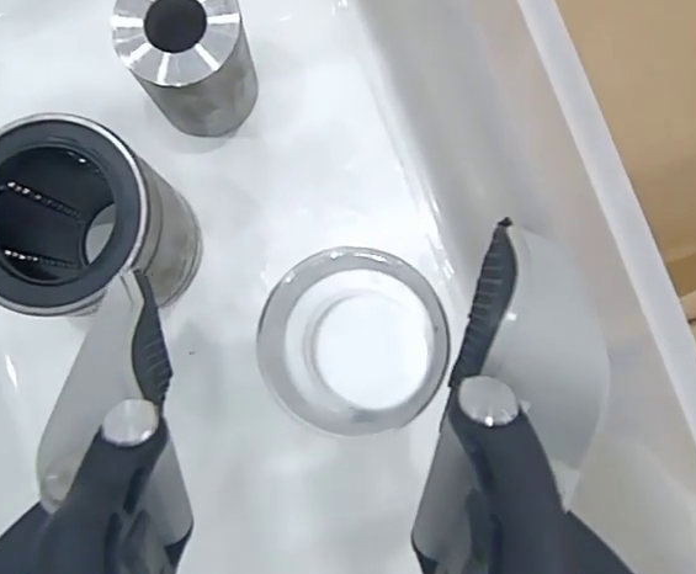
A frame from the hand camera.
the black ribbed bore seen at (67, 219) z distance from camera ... 19.0 cm
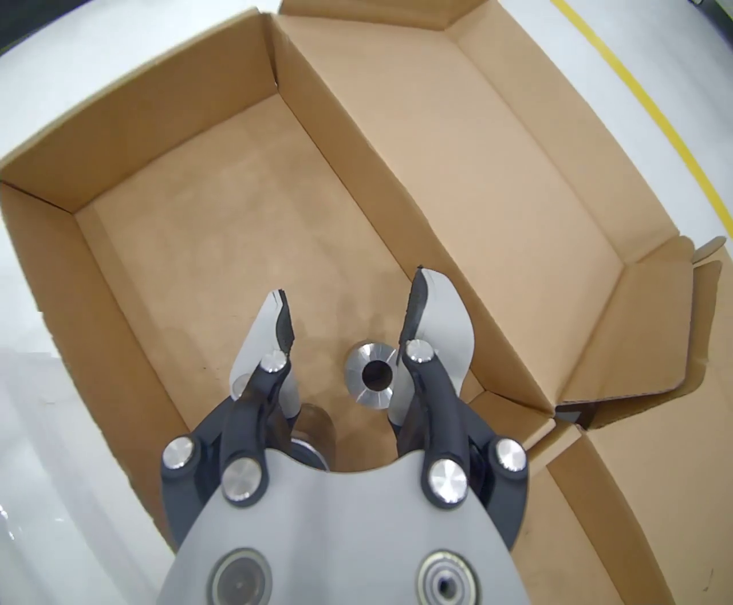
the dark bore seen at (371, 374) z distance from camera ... 19.9 cm
